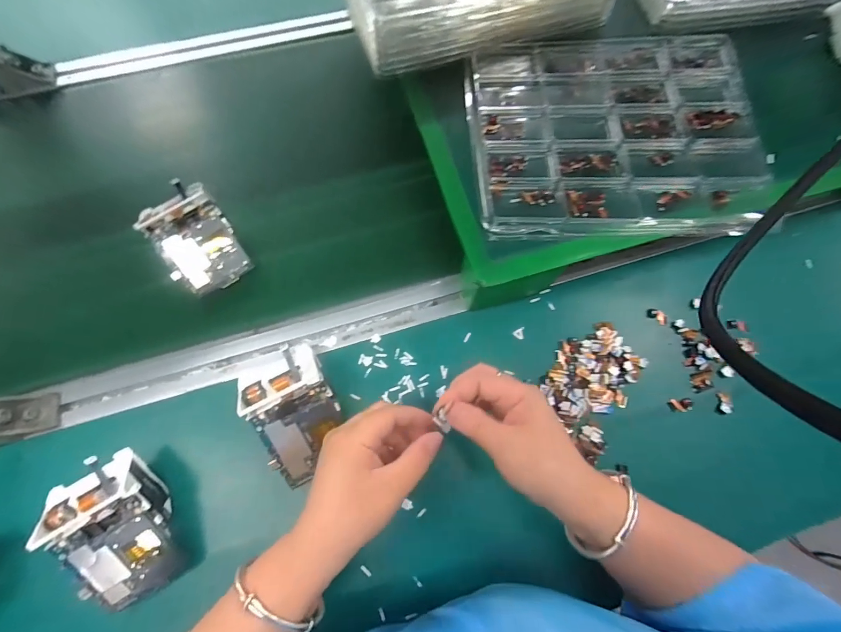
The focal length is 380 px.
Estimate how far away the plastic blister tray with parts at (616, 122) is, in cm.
38.6
